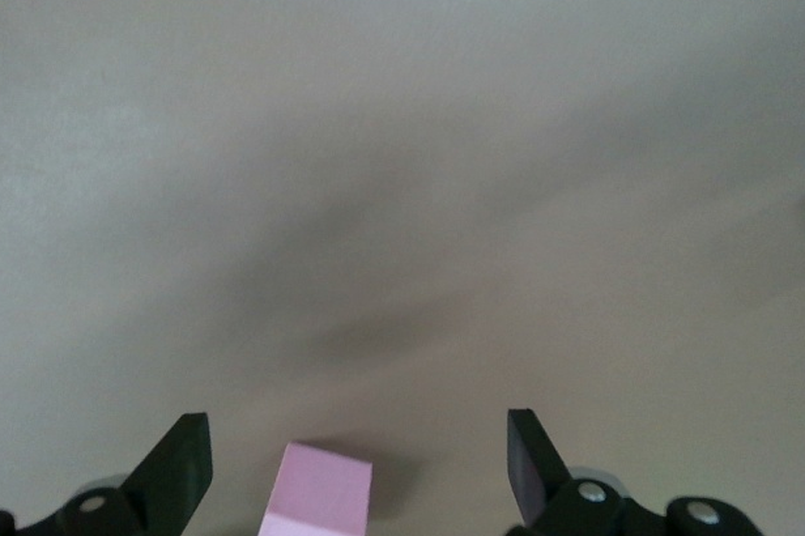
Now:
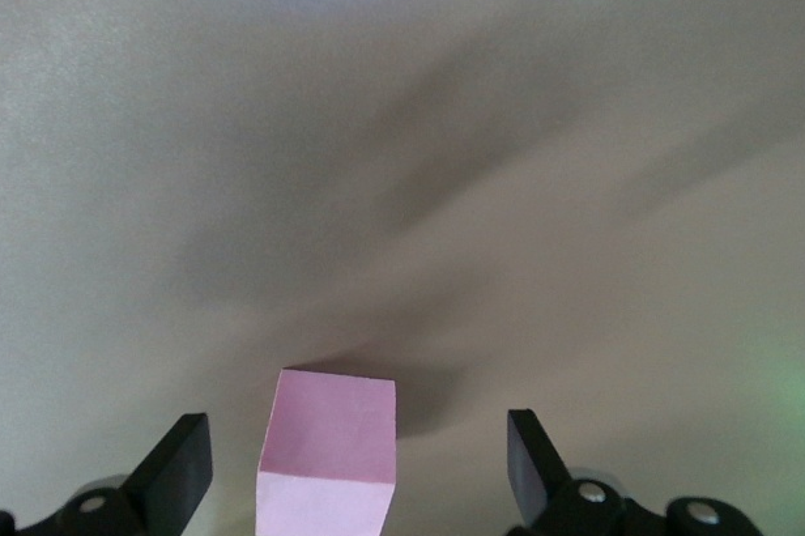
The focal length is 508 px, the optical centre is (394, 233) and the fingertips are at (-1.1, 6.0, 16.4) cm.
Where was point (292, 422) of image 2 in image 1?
[293, 481]
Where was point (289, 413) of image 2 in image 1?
[292, 474]
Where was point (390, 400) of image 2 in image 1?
[367, 477]
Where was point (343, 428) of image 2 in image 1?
[330, 491]
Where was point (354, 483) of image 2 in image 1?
[334, 533]
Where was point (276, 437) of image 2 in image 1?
[281, 490]
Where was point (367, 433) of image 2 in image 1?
[348, 498]
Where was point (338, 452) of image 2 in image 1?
[325, 509]
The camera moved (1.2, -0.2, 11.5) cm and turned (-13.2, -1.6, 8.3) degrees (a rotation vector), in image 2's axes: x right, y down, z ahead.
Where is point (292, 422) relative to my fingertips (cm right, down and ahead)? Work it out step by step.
Match in image 1: (293, 481)
Lens distortion: small
With the camera's turn undone = (293, 481) rotated by (13.2, 1.6, -8.3) degrees = (341, 358)
Disparity in y = 358 - 422 = -64 px
Pixels from centre = 358 - 233 = 125 px
Depth = (focal length × move down - pixels from centre × move ahead) / disparity = (508 × (-0.2) - 125 × 11.5) / (-64) = (-101.6 - 1437.5) / (-64) = -1539.1 / (-64) = 24.0 cm
Right of the camera = (x - centre x) × depth / focal length = (292 - 394) × 24.0 / 508 = -4.8 cm
Down from the camera = (y - centre y) × depth / focal length = (422 - 233) × 24.0 / 508 = 8.9 cm
Offset = (right, down, depth) - fingertips = (-4.8, 8.9, 24.0) - (-1.1, 6.0, 16.4) = (-3.7, 2.9, 7.6) cm
Between the fingers? no
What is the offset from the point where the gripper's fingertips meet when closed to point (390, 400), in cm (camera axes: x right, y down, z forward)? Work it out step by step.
Match in image 1: (367, 477)
Lens distortion: small
With the camera's turn undone = (367, 477) rotated by (13.2, 1.6, -8.3) degrees = (407, 346)
Disparity in y = 346 - 400 = -54 px
Pixels from centre = 346 - 233 = 113 px
Depth = (focal length × move down - pixels from centre × move ahead) / disparity = (508 × (-0.2) - 113 × 11.5) / (-54) = (-101.6 - 1299.5) / (-54) = -1401.1 / (-54) = 25.9 cm
Right of the camera = (x - centre x) × depth / focal length = (390 - 394) × 25.9 / 508 = -0.2 cm
Down from the camera = (y - centre y) × depth / focal length = (400 - 233) × 25.9 / 508 = 8.5 cm
Offset = (right, down, depth) - fingertips = (-0.2, 8.5, 25.9) - (-1.1, 6.0, 16.4) = (0.9, 2.5, 9.5) cm
Between the fingers? no
